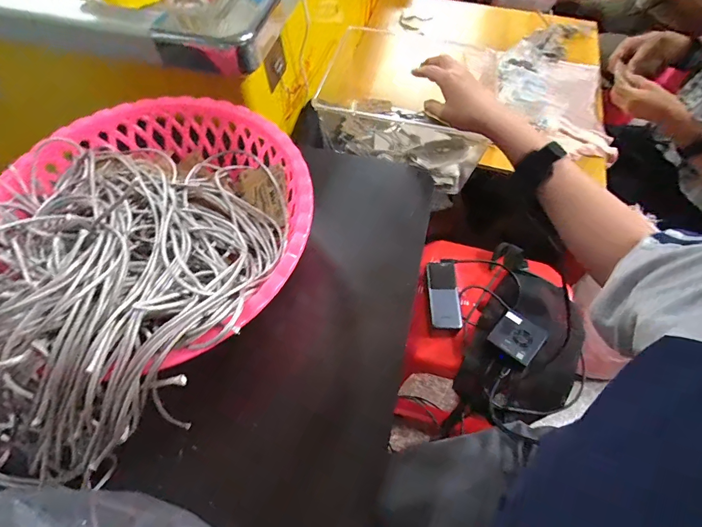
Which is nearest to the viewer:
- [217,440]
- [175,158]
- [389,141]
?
[217,440]

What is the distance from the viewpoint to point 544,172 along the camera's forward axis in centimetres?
44.0

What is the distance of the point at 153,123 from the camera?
1.446ft

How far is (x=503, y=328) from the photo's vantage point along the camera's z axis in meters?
0.65

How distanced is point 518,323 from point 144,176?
596 millimetres

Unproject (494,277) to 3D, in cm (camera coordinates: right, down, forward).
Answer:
(28.3, 2.7, 74.6)

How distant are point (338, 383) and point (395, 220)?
213 mm

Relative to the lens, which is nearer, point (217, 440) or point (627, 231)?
point (217, 440)

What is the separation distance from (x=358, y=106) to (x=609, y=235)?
58.5 cm

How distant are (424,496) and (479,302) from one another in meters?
0.38

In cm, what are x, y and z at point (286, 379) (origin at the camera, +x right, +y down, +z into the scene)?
(-6.9, 12.5, 41.0)

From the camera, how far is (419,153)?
28.64 inches

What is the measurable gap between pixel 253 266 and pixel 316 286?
7.4 centimetres

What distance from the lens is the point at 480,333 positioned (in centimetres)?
69.6

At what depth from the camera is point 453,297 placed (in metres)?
0.68

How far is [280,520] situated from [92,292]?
269 millimetres

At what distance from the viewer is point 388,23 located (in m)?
1.11

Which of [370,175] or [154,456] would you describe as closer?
[154,456]

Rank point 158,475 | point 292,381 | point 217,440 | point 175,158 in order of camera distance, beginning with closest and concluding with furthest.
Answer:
1. point 158,475
2. point 217,440
3. point 292,381
4. point 175,158

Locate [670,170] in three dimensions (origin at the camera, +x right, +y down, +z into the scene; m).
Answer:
(0.884, -0.257, 1.052)

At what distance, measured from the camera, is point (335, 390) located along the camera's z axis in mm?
415

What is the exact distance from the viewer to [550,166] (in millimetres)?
429

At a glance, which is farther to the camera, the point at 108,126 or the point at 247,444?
the point at 108,126
